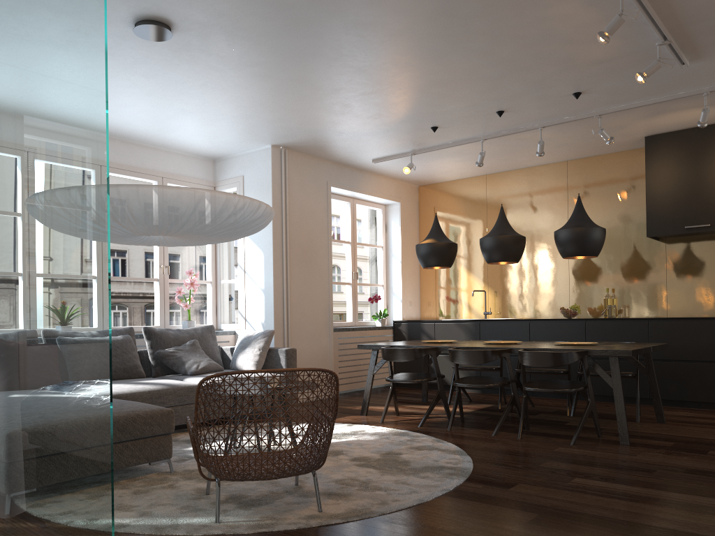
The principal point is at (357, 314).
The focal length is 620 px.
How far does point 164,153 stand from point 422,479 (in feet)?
15.6

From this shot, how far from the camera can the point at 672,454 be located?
13.4 feet

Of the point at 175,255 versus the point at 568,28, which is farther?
the point at 175,255

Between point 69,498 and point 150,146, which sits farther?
point 150,146

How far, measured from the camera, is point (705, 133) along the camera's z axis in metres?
6.10

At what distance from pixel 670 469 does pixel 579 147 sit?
4.26 m

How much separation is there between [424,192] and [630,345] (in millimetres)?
4446

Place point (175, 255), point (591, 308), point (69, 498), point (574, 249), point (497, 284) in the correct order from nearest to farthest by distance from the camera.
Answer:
point (69, 498) < point (574, 249) < point (591, 308) < point (497, 284) < point (175, 255)

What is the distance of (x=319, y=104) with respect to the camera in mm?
5341

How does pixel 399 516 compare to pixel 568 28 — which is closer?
pixel 399 516

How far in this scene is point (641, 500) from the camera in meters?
3.10

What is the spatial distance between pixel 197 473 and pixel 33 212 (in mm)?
1928

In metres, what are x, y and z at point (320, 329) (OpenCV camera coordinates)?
(-0.42, 0.18, 7.13)

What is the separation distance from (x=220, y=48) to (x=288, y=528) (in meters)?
3.19

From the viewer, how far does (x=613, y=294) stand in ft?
23.4

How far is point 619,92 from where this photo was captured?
5168mm

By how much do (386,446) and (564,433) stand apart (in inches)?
58.8

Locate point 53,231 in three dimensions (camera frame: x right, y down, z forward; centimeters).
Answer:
(-113, -31, 230)

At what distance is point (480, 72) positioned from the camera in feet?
15.4

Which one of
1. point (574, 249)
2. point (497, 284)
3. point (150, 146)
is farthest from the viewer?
point (497, 284)

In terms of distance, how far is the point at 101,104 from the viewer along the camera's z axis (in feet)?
6.82

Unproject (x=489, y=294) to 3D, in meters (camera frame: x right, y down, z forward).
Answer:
(1.74, -0.27, 8.10)

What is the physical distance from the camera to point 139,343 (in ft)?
19.8
